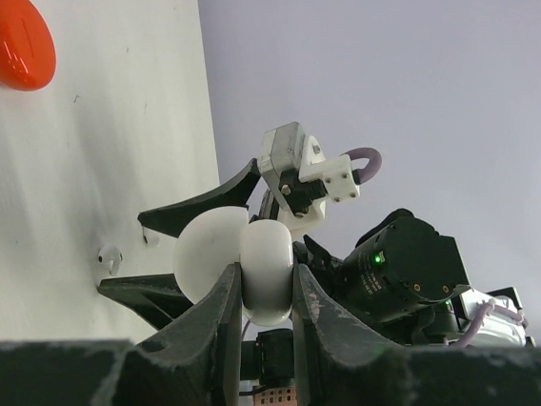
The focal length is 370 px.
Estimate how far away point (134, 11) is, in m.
0.39
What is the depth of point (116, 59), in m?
0.34
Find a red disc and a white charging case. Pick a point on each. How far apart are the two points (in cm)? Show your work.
Red disc: pixel (10, 41), depth ≈ 17.6 cm
White charging case: pixel (266, 254), depth ≈ 13.1 cm
Gap in the image plane ≈ 15.8 cm
Depth gap = 17.6 − 13.1 = 4.5 cm
Distance = √(gap in the image plane² + depth gap²) = √(15.8² + 4.5²) = 16.4 cm
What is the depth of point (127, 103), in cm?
35.1
